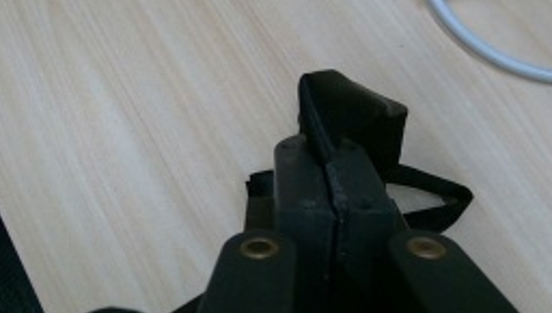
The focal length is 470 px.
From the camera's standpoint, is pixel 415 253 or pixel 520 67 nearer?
pixel 415 253

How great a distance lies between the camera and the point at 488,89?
8.24 inches

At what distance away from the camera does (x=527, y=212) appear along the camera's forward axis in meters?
0.199

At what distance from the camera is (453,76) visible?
21.2cm

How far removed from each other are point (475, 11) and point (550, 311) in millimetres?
134

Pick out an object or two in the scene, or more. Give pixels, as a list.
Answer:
- black bow tie (352, 124)

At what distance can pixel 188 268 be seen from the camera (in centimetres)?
20.6

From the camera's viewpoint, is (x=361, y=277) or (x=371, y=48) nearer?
(x=361, y=277)

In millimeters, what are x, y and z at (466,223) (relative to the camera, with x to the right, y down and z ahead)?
(81, 28, 200)

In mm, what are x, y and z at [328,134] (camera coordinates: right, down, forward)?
(12, -5, 108)

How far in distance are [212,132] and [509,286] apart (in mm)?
143

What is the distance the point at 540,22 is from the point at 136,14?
0.191 m

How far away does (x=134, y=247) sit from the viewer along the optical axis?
0.689ft

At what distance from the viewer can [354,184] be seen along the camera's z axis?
8.8 centimetres

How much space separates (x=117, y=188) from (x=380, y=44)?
0.139m

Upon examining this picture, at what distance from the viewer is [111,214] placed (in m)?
0.213

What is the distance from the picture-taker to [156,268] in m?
0.207

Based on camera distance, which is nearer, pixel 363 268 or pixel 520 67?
pixel 363 268
